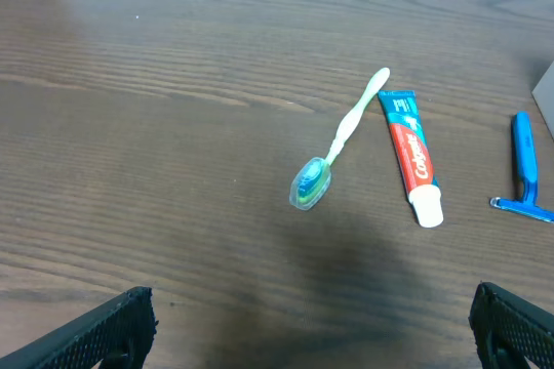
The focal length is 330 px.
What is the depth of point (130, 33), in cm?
37.9
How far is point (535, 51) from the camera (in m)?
0.370
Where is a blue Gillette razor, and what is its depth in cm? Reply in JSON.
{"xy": [523, 206], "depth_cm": 23.4}
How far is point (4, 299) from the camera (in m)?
0.200
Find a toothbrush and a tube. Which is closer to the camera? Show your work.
Toothbrush: pixel (311, 182), depth ≈ 23.4 cm
Tube: pixel (398, 104), depth ≈ 29.3 cm
Compare the depths: 23.4 < 29.3
Answer: toothbrush
